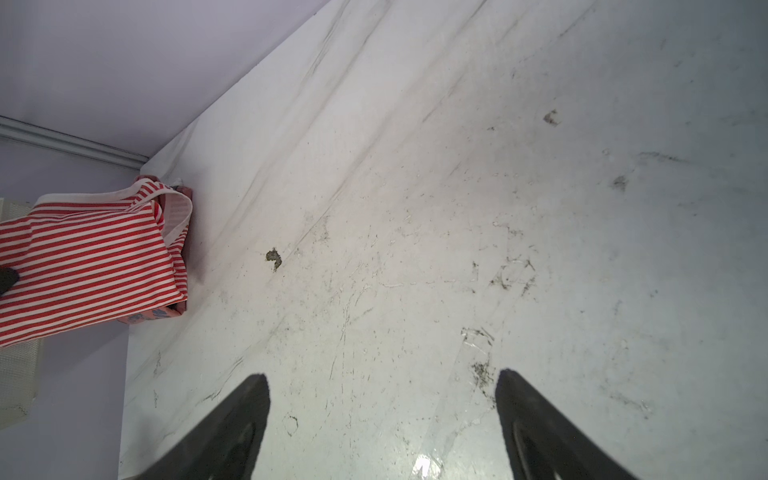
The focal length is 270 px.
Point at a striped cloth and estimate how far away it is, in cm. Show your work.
Location: (92, 251)
Edges: (76, 194), (106, 320)
Apparent size = sqrt((106 - 76)^2 + (320 - 194)^2) = 130 px
True size ≈ 17.3 cm
Depth = focal length * true size / apparent size = 270 * 17.3 / 130 = 35.9 cm
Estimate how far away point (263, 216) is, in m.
0.35
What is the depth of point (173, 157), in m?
0.55
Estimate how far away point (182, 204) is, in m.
0.44
